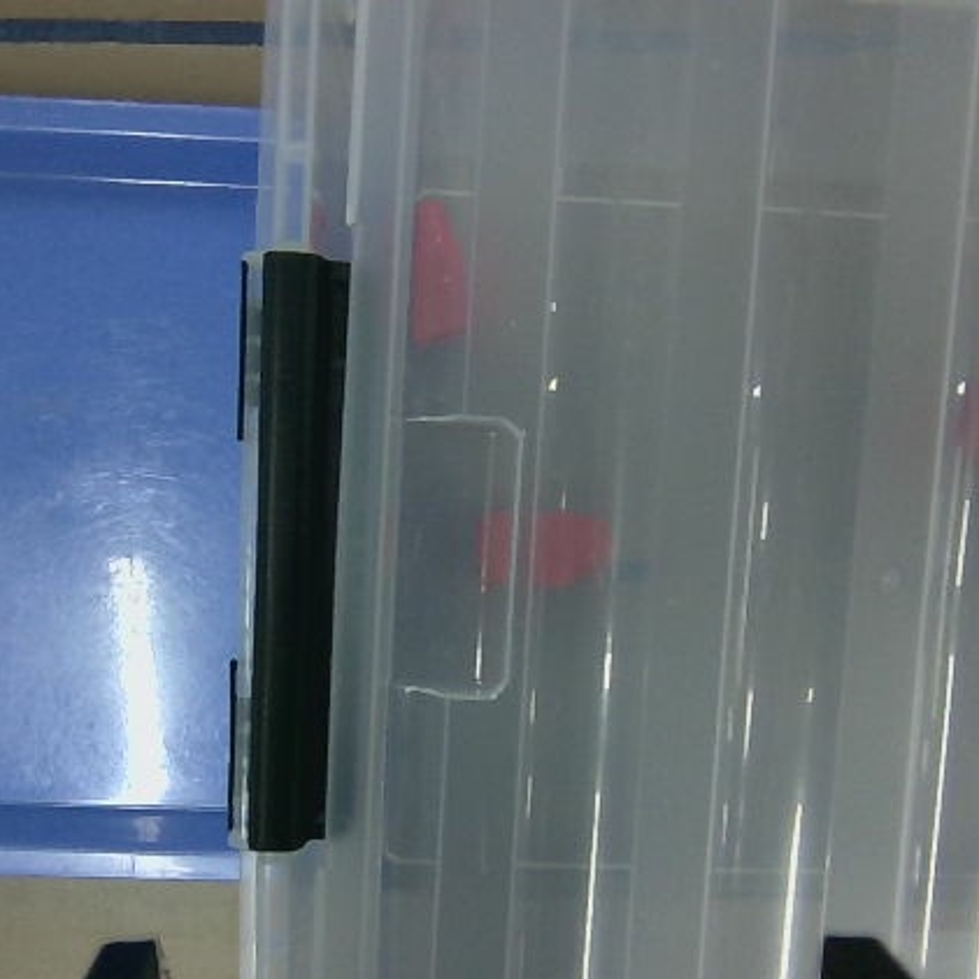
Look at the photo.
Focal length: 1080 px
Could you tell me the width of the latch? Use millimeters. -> 27
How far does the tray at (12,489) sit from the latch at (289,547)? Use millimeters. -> 223
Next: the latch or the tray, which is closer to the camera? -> latch
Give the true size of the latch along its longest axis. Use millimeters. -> 177
